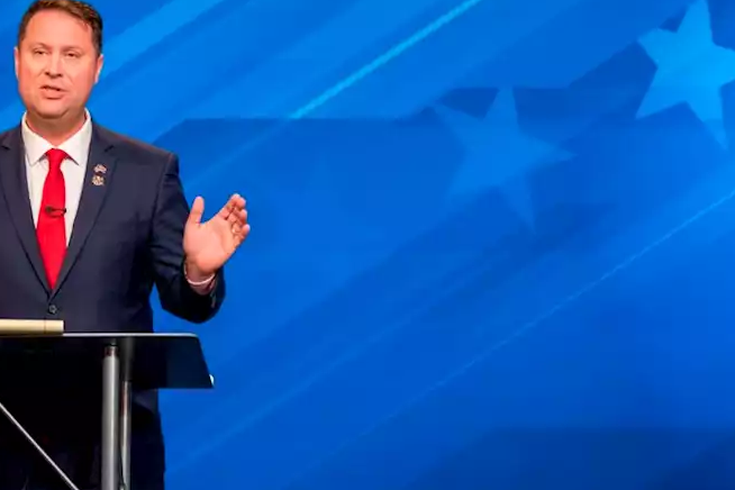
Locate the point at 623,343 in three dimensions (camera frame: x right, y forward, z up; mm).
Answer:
(887, 11911, -341)

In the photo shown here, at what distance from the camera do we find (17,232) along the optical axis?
6780 mm

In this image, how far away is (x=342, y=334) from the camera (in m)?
12.0

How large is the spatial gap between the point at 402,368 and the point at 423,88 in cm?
98

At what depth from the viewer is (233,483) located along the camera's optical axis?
12.0 meters

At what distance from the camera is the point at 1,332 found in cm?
590

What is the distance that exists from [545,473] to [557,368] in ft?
1.23

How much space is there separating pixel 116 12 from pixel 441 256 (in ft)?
4.64

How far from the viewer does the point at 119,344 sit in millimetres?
6014

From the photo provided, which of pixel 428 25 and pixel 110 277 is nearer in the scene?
pixel 110 277

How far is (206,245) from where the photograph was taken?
6655 millimetres

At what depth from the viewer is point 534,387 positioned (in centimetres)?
1194

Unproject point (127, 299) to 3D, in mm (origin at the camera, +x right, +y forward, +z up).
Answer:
(-481, 6920, -109)

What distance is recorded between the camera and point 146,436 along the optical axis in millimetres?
6800

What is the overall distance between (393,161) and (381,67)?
1.07 feet

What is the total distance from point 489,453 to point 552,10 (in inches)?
61.2

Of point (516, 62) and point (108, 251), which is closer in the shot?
point (108, 251)

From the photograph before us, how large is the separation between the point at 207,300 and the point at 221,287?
141 millimetres

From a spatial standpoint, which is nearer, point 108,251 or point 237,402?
point 108,251

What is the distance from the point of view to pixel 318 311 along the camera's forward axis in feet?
39.5

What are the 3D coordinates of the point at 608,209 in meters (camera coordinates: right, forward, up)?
(0.84, 11.91, 0.12)
